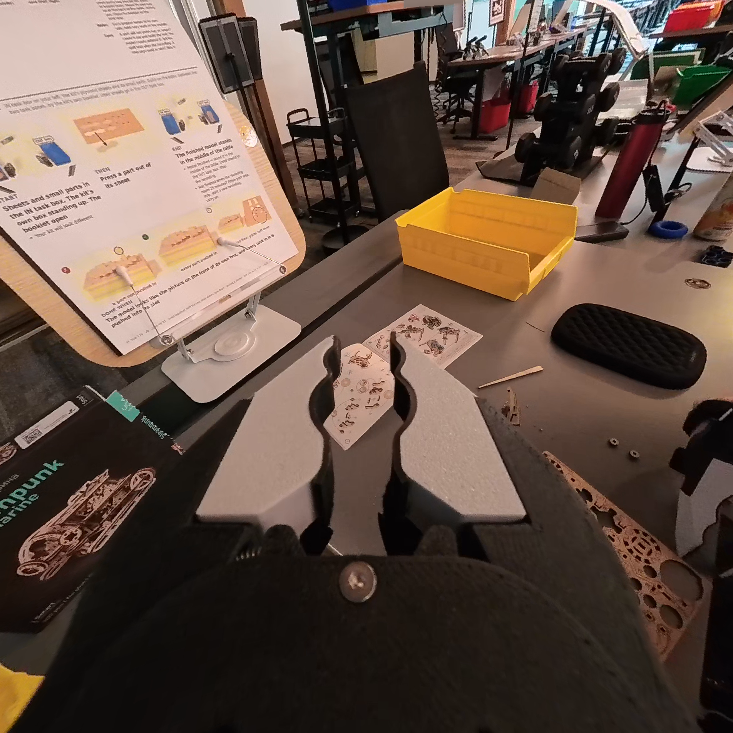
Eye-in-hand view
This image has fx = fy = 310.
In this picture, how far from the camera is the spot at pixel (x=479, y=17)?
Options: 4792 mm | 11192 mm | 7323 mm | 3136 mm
4792 mm
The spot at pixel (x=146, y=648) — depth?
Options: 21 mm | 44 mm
44 mm
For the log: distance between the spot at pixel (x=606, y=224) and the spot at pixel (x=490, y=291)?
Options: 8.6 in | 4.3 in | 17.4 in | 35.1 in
17.4 in
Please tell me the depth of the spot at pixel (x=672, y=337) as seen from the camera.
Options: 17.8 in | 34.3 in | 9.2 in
17.8 in
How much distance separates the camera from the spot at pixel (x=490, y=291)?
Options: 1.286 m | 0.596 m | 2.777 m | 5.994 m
0.596 m
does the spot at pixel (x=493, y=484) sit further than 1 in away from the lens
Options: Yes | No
Yes
